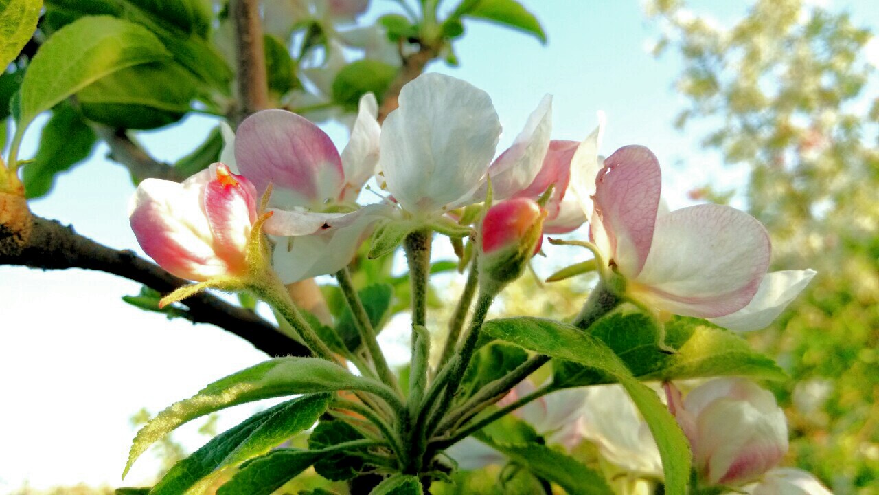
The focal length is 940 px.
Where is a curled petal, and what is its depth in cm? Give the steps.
Pixel: (437, 144)
Edges: (411, 212), (461, 82)
Apparent size = √((461 − 411)² + (212 − 82)²) = 139 px
Physical size ≈ 2.1 cm
Distance from the camera = focal length × physical size / apparent size = 940 × 2.1 / 139 = 14.2 cm
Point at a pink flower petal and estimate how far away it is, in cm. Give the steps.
Pixel: (703, 260)
Edges: (631, 292), (766, 234)
Apparent size = √((766 − 631)² + (292 − 234)²) = 147 px
Physical size ≈ 2.2 cm
Distance from the camera = focal length × physical size / apparent size = 940 × 2.2 / 147 = 14.1 cm
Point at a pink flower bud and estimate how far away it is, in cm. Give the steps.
Pixel: (196, 223)
Edges: (131, 222), (253, 223)
Apparent size = √((253 − 131)² + (223 − 222)²) = 122 px
Physical size ≈ 1.8 cm
Distance from the camera = focal length × physical size / apparent size = 940 × 1.8 / 122 = 13.9 cm
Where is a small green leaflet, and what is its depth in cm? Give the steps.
Pixel: (254, 389)
Edges: (138, 432), (386, 387)
Apparent size = √((386 − 138)² + (432 − 387)²) = 252 px
Physical size ≈ 3.3 cm
Distance from the camera = focal length × physical size / apparent size = 940 × 3.3 / 252 = 12.3 cm
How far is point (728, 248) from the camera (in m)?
0.138
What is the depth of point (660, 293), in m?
0.144
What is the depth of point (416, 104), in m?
0.141
